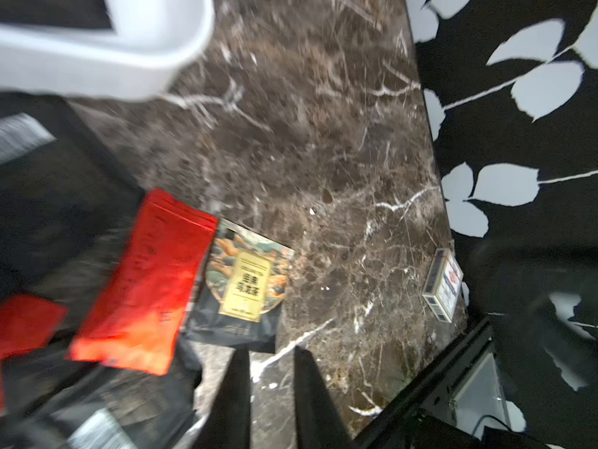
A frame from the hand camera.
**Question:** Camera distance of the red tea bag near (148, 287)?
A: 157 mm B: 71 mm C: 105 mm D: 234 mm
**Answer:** A

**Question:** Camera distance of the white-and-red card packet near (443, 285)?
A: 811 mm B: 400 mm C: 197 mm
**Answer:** B

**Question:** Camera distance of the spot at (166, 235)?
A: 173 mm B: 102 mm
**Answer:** A

